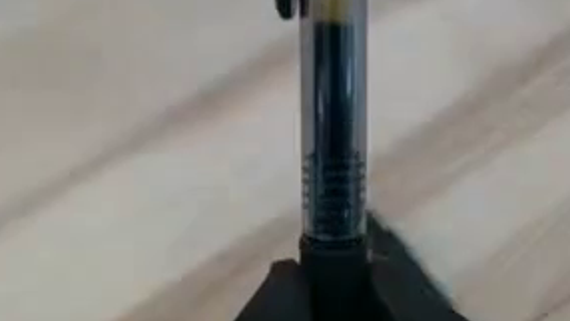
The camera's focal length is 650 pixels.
how far away is the pen seen at (331, 42) from the camera in this shot
Measure in mm. Leave out the unit.
87
Depth reading at the surface at (256, 166), in mm? Leave out the unit.
204
What's the camera's distance to the surface at (321, 306), in mm? Leave out the unit.
93
The surface at (162, 308) — depth, in mm? Leave out the unit.
194
What is the distance between the camera and the surface at (218, 18), in mm? Leave out the unit.
210
Can you tell how far the surface at (140, 28) is from the camera, in mm? Leave out the unit.
207
camera to the surface at (553, 320) distance pls
Measure in mm. Leave out the unit.
206
